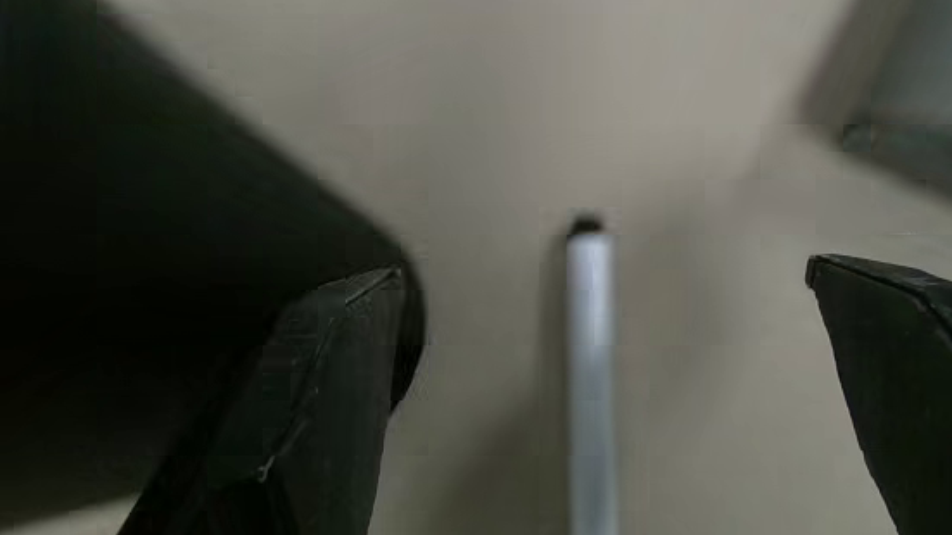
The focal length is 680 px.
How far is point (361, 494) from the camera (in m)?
0.078
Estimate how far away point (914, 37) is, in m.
0.139
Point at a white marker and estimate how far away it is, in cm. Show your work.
Position in the image: (588, 397)
Edge pixels: (567, 392), (614, 391)
Size in the image = √((614 − 567)² + (392 − 391)²) = 47 px
Physical size ≈ 1.0 cm
Distance from the camera = focal length × physical size ÷ size in the image = 680 × 1.0 ÷ 47 = 14.5 cm
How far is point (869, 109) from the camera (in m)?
0.137
